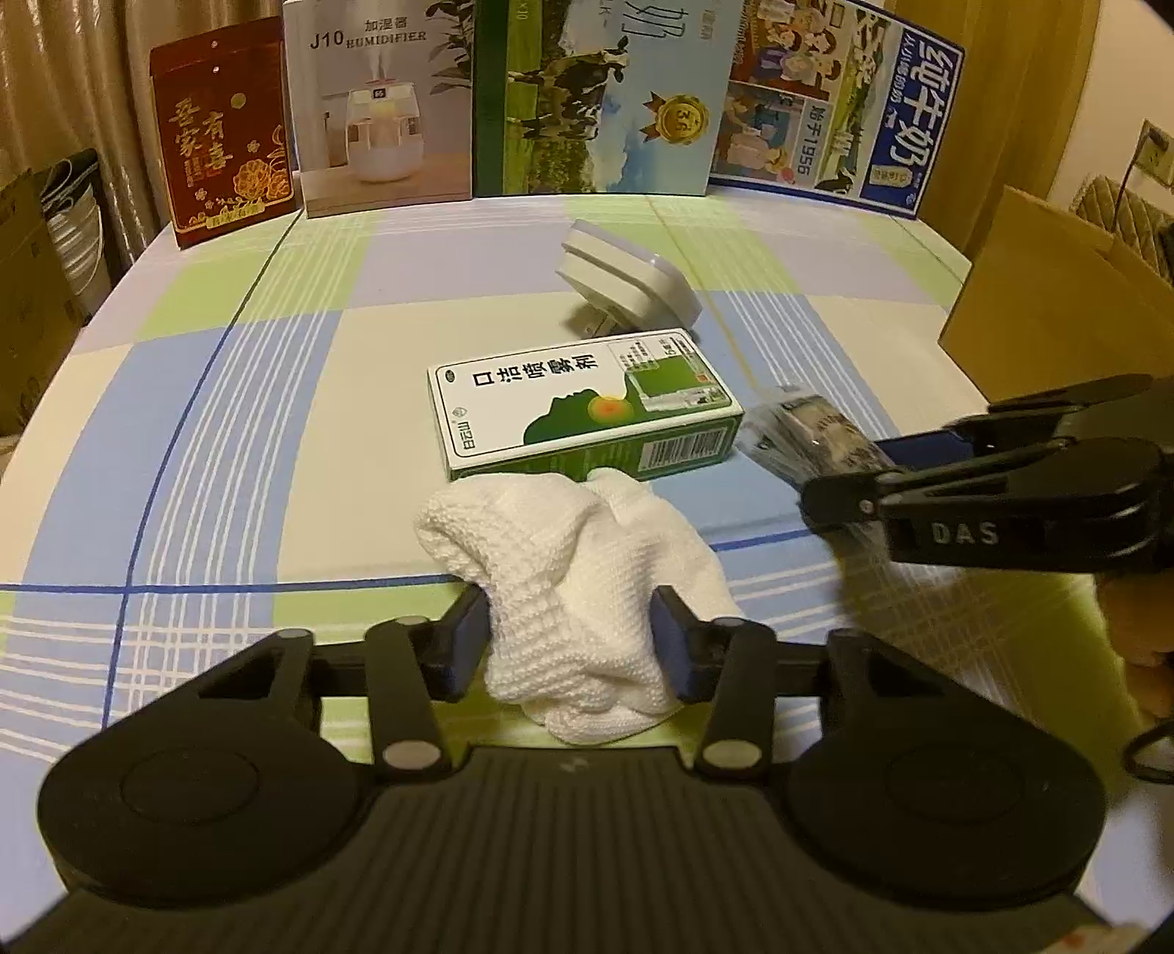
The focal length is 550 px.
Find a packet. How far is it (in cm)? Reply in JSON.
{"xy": [807, 433], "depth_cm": 20.7}
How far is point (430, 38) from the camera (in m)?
0.278
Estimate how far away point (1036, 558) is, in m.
0.105
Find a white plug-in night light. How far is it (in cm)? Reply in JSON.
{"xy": [624, 282], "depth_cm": 23.3}
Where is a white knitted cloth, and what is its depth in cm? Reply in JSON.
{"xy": [565, 558], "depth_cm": 13.8}
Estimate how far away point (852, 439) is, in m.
0.206
